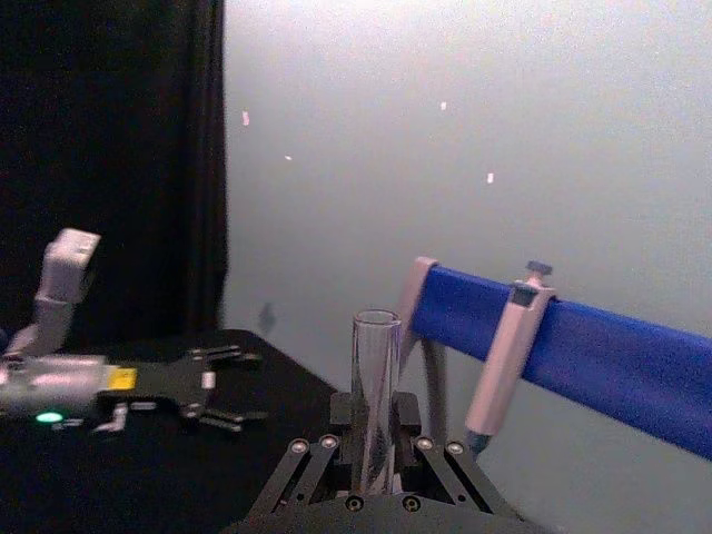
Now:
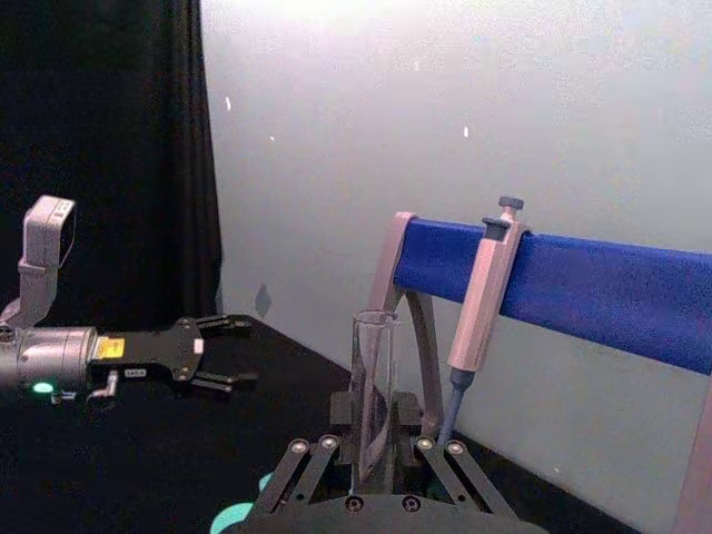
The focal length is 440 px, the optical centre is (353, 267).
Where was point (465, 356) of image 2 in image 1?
[483, 420]
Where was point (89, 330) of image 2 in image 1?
[99, 360]
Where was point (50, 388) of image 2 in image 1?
[56, 418]
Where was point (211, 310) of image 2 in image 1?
[214, 324]
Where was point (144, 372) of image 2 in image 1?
[152, 405]
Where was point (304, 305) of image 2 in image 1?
[309, 328]
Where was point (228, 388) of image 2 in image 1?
[237, 428]
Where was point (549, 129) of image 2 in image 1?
[576, 186]
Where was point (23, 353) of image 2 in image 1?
[33, 381]
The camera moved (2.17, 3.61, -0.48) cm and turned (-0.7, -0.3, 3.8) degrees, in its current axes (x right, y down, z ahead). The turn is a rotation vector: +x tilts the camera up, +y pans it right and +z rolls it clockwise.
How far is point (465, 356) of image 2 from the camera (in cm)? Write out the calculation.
Same point in image 1: (483, 420)
Lens distortion: small
Without the rotation = (483, 420) rotated by (0.7, 0.3, -3.8) degrees = (495, 405)
Shift in y = 405 - 356 = 49 px
Pixels from centre = 405 - 267 = 138 px
Depth = (focal length * move down - pixels from centre * move ahead) / shift = (440 * 3.61 - 138 * (-0.48)) / 49 = (1588.4 - (-66.24)) / 49 = 1654.64 / 49 = 33.8 cm
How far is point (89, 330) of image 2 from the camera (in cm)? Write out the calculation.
Same point in image 1: (99, 360)
Lens distortion: small
Without the rotation = (99, 360) rotated by (0.7, 0.3, -3.8) degrees = (109, 371)
Shift in y = 371 - 330 = 41 px
Pixels from centre = 371 - 267 = 104 px
Depth = (focal length * move down - pixels from centre * move ahead) / shift = (440 * 3.61 - 104 * (-0.48)) / 41 = (1588.4 - (-49.92)) / 41 = 1638.32 / 41 = 40.0 cm
